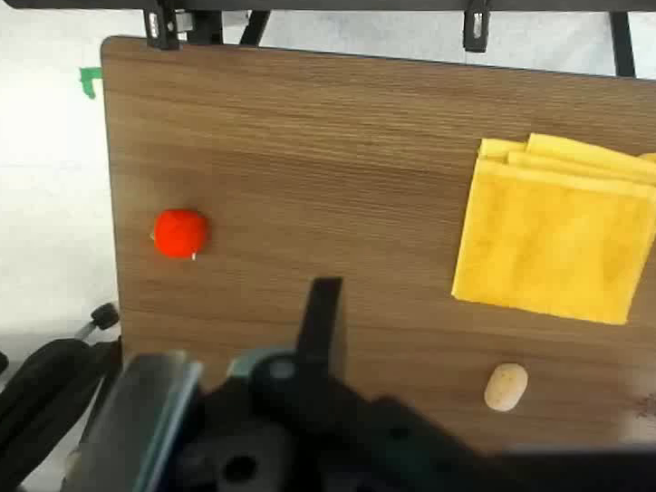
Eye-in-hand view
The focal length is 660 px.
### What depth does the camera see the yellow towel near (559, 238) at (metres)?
0.653 meters.

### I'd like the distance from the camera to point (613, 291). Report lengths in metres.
0.658 meters.

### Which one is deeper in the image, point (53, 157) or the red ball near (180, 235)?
Point (53, 157).

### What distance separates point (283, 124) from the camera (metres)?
0.685 meters.

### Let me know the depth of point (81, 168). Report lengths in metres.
1.585 meters.

